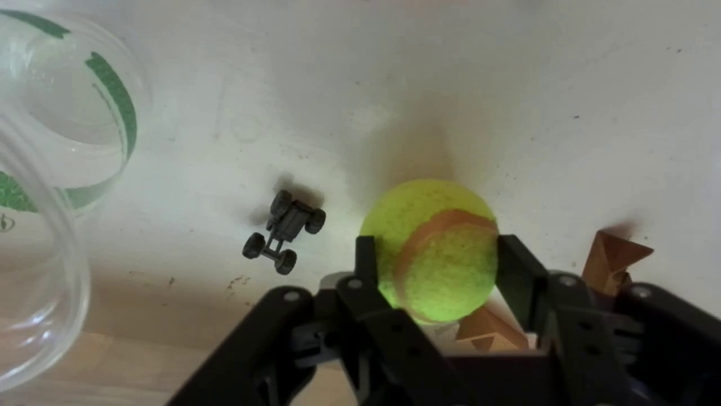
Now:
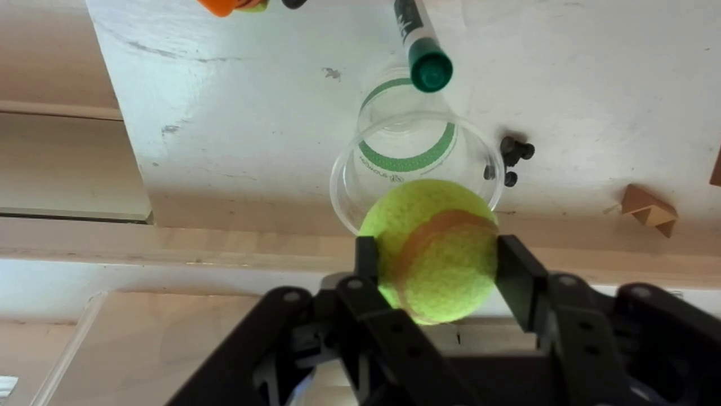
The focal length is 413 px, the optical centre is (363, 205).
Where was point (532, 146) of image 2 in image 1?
[322, 214]
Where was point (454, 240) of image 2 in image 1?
moved
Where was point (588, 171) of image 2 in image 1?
hidden
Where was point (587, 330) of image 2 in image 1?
on the gripper
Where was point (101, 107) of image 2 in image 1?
out of view
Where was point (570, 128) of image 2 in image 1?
hidden
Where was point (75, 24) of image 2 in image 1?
out of view
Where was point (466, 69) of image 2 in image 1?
[205, 53]
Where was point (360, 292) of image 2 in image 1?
on the gripper
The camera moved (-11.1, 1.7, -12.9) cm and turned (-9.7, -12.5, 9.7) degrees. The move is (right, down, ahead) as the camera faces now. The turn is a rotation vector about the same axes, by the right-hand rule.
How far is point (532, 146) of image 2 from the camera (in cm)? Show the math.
Same point in image 1: (322, 214)
Lens distortion: small
Corrected for the turn = (322, 214) rotated by (9.7, 12.5, -9.7) degrees = (408, 143)
Disparity in x = 408 - 532 = -124 px
Pixels from centre = 408 - 363 = 45 px
Depth = (focal length * move right - pixels from centre * move ahead) / disparity = (413 * (-11.1) - 45 * (-12.9)) / (-124) = (-4584.3 - (-580.5)) / (-124) = -4003.8 / (-124) = 32.3 cm
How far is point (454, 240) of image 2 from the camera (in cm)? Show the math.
Same point in image 1: it moved, so can't triangulate
Depth by eye ~ 15.4 cm
